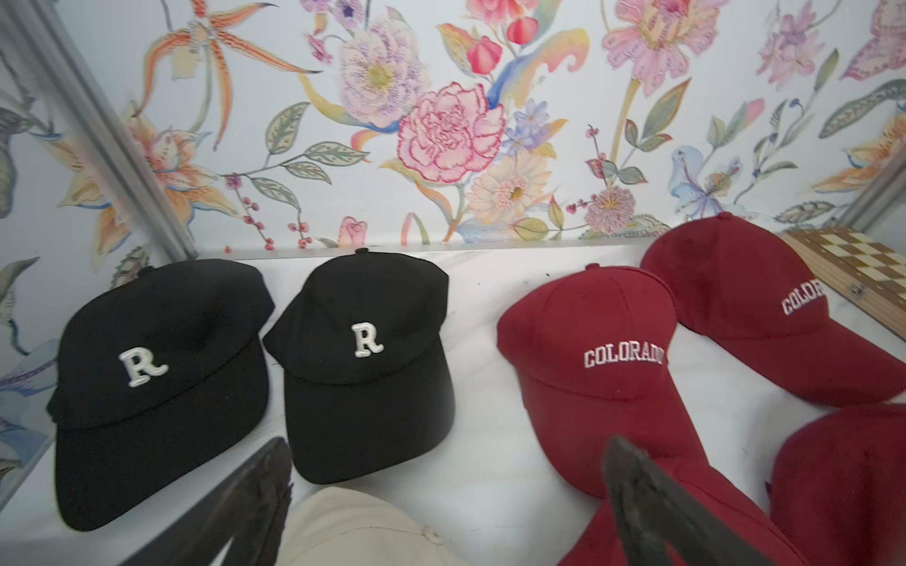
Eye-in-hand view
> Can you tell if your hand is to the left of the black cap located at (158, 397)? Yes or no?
No
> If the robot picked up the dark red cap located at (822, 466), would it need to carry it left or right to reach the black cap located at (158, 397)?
Left
